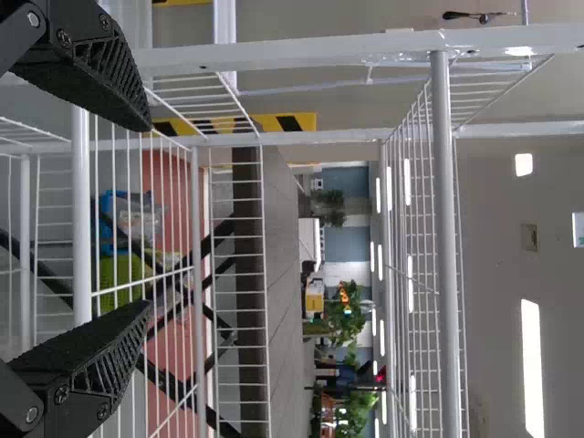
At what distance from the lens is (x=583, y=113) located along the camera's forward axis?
1406mm

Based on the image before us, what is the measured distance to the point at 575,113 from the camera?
1409 mm

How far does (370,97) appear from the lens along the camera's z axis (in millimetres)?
1500

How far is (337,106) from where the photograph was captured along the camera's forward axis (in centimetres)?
151.6

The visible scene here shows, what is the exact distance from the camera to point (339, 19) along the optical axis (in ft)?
5.01

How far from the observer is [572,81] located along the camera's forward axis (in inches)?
55.66

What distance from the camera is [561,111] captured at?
141.5cm

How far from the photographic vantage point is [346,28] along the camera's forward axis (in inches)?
59.92

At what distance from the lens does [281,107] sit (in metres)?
1.55
